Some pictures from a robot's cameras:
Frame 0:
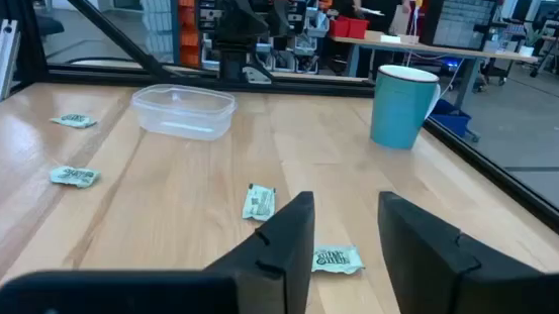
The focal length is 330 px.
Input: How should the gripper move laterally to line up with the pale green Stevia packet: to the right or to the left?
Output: left
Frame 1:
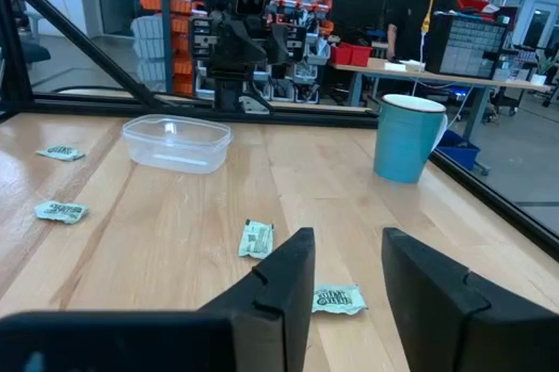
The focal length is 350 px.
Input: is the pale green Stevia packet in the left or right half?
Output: left
